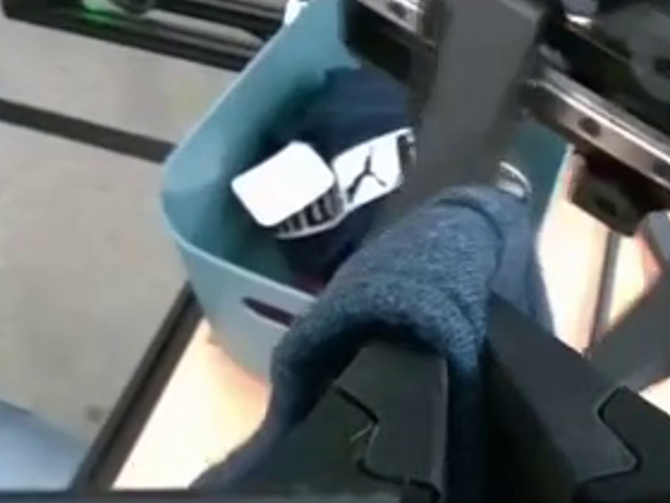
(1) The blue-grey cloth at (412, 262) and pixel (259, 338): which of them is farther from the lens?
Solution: Pixel (259, 338) is deeper.
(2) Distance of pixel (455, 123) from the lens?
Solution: 15.8cm.
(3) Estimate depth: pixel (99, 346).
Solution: About 142.3cm.
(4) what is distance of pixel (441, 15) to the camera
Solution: Roughly 16.5cm.
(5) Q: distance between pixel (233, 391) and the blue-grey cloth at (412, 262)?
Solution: Close to 36.1cm.
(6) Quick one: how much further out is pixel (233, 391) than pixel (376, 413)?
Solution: 37.0cm.
